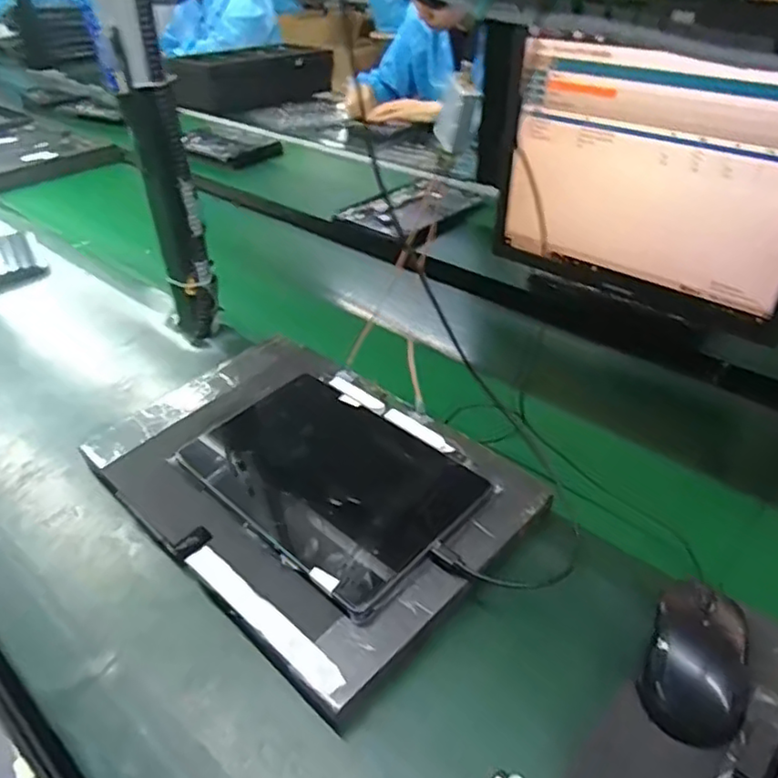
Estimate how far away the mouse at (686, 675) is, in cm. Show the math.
Edges: (693, 581), (693, 746)
Actual span ≈ 11.0 cm
Span in the image = 746 - 581 = 165 px
Focal length ≈ 630 px
Distance from the camera = focal length × actual span / span in the image = 630 × 11.0 / 165 = 42.0 cm
